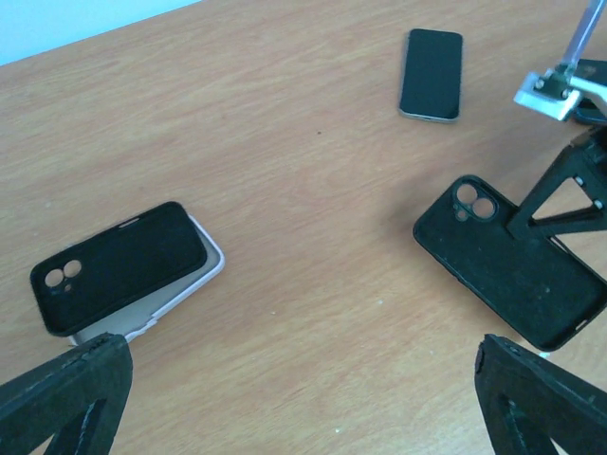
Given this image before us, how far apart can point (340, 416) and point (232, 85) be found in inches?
15.35

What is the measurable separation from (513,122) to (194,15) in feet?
1.475

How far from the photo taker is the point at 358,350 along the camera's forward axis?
32.9cm

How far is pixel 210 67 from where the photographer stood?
0.481 m

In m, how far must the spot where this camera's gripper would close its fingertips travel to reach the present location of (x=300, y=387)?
0.246

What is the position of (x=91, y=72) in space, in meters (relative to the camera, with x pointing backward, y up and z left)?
(-0.484, 0.200, 0.275)

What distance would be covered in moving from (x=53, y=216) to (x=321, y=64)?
1.190ft

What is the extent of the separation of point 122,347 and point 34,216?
1.276ft

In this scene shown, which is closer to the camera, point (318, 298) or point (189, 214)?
point (318, 298)

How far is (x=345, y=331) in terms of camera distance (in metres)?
0.336

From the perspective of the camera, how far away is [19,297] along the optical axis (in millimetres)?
357

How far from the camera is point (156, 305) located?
1.126 ft

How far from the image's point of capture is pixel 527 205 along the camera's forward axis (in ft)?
0.966

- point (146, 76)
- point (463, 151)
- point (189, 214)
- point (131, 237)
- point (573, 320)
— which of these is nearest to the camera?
point (573, 320)

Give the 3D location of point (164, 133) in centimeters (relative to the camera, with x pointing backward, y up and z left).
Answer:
(-43.7, 10.8, 16.1)

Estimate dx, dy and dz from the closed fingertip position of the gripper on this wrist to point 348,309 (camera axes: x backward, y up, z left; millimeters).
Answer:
(-249, -45, -44)

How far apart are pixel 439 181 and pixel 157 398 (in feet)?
1.136

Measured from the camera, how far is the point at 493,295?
0.319m

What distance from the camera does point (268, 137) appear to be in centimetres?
43.0

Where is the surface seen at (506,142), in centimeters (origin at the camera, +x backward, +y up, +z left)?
(-41.9, 9.3, -23.5)

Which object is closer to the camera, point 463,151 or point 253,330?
point 253,330

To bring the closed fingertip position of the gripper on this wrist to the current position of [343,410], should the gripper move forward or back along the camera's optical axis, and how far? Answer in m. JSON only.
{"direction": "forward", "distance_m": 0.214}

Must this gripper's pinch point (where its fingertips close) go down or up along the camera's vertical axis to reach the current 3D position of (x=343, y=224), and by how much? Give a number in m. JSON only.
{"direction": "up", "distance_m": 0.034}

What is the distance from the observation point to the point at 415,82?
0.453 metres

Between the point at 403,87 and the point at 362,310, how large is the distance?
0.908ft

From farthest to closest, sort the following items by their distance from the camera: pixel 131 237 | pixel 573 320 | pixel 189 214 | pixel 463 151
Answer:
pixel 463 151
pixel 189 214
pixel 131 237
pixel 573 320

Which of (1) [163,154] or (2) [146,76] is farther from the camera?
(2) [146,76]
